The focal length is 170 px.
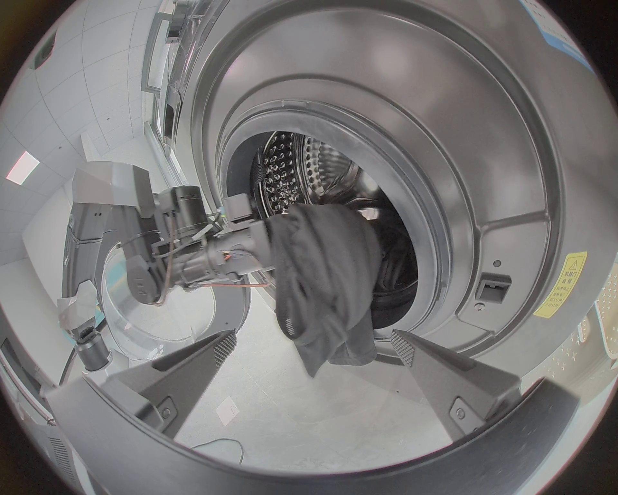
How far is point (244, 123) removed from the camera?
0.119m

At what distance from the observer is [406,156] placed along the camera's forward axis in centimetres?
7.2

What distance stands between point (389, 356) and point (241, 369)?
0.616 m

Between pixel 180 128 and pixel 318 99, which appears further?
pixel 180 128

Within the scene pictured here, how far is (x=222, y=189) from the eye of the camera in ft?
0.730

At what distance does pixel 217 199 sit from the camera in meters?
0.283

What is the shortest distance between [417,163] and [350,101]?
1.91 inches

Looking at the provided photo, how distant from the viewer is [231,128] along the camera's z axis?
135mm

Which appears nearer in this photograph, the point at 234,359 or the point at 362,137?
the point at 362,137

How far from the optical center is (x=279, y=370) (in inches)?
20.32

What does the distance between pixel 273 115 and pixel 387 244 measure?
269mm

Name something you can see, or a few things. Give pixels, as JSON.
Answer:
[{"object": "yellow warning sticker", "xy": [558, 284]}]

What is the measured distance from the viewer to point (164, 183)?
7.927ft

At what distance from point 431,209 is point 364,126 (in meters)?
0.058

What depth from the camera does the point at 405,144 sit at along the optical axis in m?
0.069

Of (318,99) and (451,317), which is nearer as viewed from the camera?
(318,99)

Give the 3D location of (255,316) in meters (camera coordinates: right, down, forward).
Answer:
(-0.277, 0.357, 0.797)

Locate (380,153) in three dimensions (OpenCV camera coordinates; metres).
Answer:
(0.037, -0.050, 0.078)
